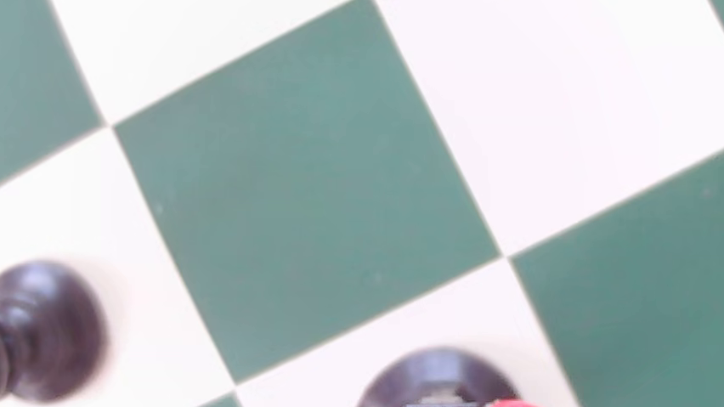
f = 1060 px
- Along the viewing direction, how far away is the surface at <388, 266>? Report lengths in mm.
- It's about 129 millimetres away.
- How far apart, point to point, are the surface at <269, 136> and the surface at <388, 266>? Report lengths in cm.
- Roughly 2.2 centimetres.
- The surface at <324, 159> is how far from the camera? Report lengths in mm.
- Somewhere near 130 millimetres.
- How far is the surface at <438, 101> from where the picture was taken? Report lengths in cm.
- Approximately 12.8 centimetres.
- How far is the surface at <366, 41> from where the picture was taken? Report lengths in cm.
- The camera is 12.9 centimetres from the surface at <366, 41>.
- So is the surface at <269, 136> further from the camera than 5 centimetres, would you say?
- yes
